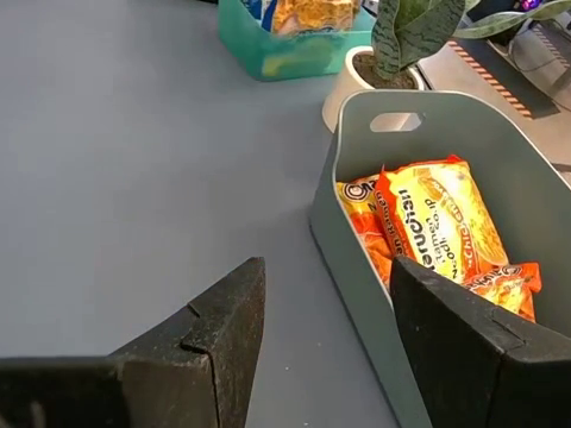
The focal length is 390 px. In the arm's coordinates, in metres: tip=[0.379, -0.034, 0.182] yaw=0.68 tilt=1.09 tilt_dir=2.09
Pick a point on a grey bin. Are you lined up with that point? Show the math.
Grey bin: at (494, 155)
Where the gripper would land if lowered vertically: (234, 424)
Gap right in the picture ≈ 0.198 m
Gap up in the picture ≈ 0.213 m
Picture right, in the arm's axes = (cos(yaw), sin(yaw)) = (cos(0.68), sin(0.68)) = (0.778, 0.629)
Picture up, in the arm's axes = (-sin(yaw), cos(yaw)) = (-0.629, 0.778)
Move = gap right * picture right + gap up * picture up = 0.198 * (0.778, 0.629) + 0.213 * (-0.629, 0.778) = (0.020, 0.290) m
Goal = tip + move = (0.379, -0.034) + (0.020, 0.290) = (0.399, 0.256) m
Length of the move = sqrt(0.020^2 + 0.290^2) = 0.291 m
Lined up (within 0.02 m)? 0.291 >= 0.02, so no
